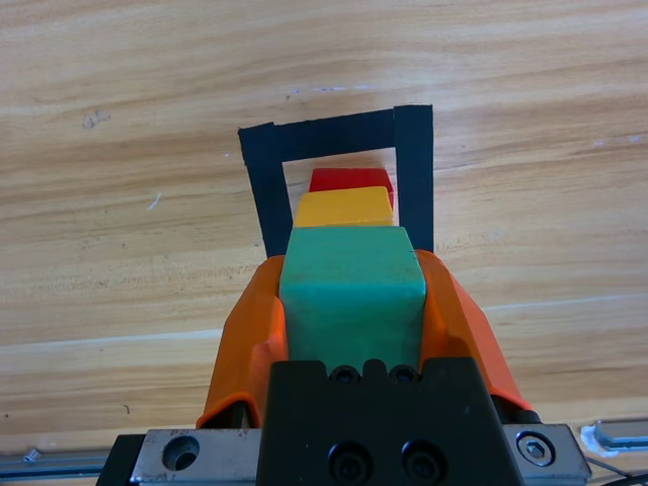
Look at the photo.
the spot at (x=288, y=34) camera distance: 192 mm.
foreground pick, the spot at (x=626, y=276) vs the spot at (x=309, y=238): The spot at (x=309, y=238).
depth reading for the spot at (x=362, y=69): 198 mm.
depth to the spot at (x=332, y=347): 115 mm.
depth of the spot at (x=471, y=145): 212 mm.
